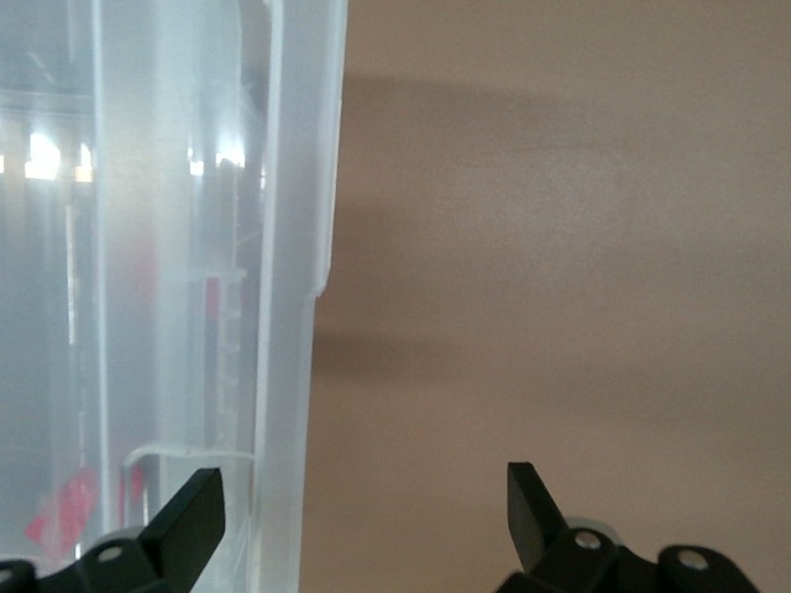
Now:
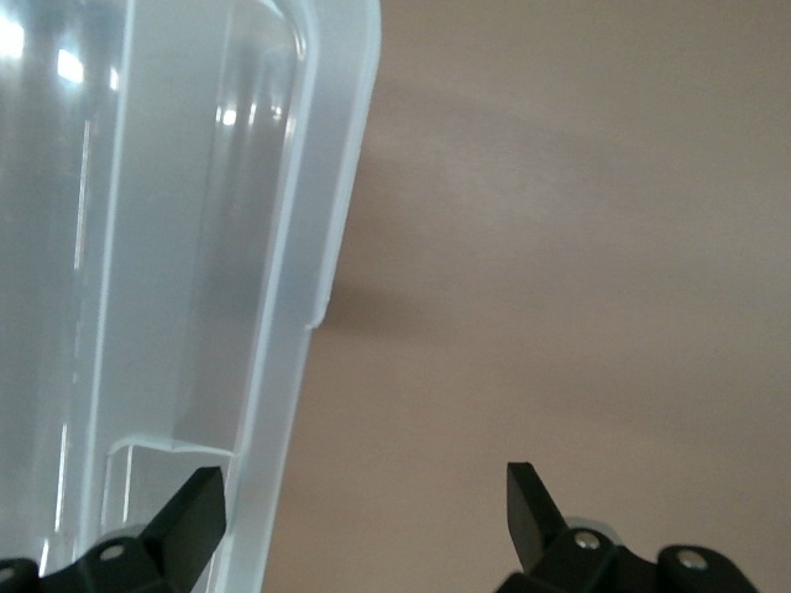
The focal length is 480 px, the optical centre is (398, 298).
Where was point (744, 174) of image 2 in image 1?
out of view
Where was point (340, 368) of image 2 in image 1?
[691, 408]
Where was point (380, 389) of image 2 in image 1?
[732, 425]
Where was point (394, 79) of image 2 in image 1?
[741, 110]
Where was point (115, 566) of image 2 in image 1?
on the gripper
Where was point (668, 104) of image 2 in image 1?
out of view
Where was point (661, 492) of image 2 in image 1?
out of view
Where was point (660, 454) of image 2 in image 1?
out of view
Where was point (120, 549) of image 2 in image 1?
on the gripper
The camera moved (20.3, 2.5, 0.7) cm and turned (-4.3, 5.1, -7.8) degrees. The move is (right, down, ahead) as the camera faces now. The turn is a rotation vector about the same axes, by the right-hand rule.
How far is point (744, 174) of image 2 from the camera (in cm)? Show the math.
In image 1: out of view, so can't triangulate
Depth by eye ≈ 32.1 cm
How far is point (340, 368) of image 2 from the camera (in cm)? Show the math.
In image 1: (691, 408)
Lens distortion: small
Corrected for the turn = (691, 408) rotated by (4.3, -5.1, 7.8) degrees = (617, 400)
Disparity in x = 617 − 340 = 277 px
Pixels from centre = 617 − 398 = 219 px
Depth = (focal length × move right − pixels from centre × move ahead) ÷ disparity = (480 × 20.3 − 219 × 0.7) ÷ 277 = (9744 − 153.3) ÷ 277 = 9590.7 ÷ 277 = 34.6 cm
